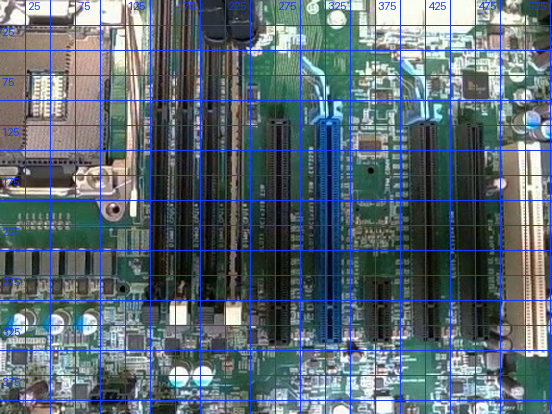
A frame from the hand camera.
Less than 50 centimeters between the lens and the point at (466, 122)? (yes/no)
Yes.
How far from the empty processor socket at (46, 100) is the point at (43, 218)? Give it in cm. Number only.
5
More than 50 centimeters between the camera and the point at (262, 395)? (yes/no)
No.
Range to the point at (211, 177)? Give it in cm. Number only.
21
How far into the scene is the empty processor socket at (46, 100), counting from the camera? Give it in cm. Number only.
20
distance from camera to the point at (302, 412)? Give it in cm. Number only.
21
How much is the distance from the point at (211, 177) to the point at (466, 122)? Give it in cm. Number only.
11
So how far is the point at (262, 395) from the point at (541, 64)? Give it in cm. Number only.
18
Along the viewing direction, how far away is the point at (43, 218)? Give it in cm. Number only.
20
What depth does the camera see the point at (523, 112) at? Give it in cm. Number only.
21
